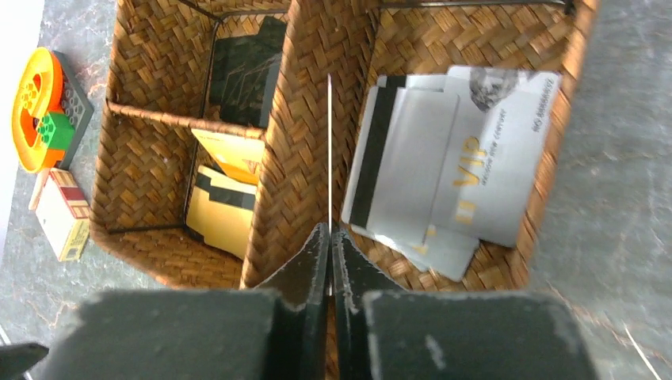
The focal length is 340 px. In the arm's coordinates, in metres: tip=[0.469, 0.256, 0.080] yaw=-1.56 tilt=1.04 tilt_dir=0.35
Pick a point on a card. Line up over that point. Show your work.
Card: pixel (502, 119)
Where the gripper would land: (381, 225)
Offset right in the image: about 0.066 m
Offset up in the image: about 0.054 m
Image right, in the arm's axes = (cos(yaw), sin(yaw)) = (cos(-1.56), sin(-1.56)) = (0.011, -1.000)
Image up, in the arm's axes = (-sin(yaw), cos(yaw)) = (1.000, 0.011)
Move = offset right * image right + offset up * image up = 0.066 * (0.011, -1.000) + 0.054 * (1.000, 0.011) = (0.055, -0.065) m
Goal = tip + move = (0.469, 0.256) + (0.055, -0.065) = (0.524, 0.191) m
Distance to move = sqrt(0.055^2 + (-0.065)^2) = 0.085 m
Lined up before moving (within 0.02 m)? 0.085 >= 0.02, so no
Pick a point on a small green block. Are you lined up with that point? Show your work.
Small green block: pixel (57, 131)
Where the gripper would land: (381, 225)
Offset right in the image: about -0.390 m
Offset up in the image: about 0.100 m
Image right, in the arm's axes = (cos(yaw), sin(yaw)) = (cos(-1.56), sin(-1.56)) = (0.011, -1.000)
Image up, in the arm's axes = (-sin(yaw), cos(yaw)) = (1.000, 0.011)
Move = offset right * image right + offset up * image up = -0.390 * (0.011, -1.000) + 0.100 * (1.000, 0.011) = (0.096, 0.391) m
Goal = tip + move = (0.469, 0.256) + (0.096, 0.391) = (0.565, 0.647) m
Distance to move = sqrt(0.096^2 + 0.391^2) = 0.403 m
Lined up (within 0.02 m)? 0.403 >= 0.02, so no
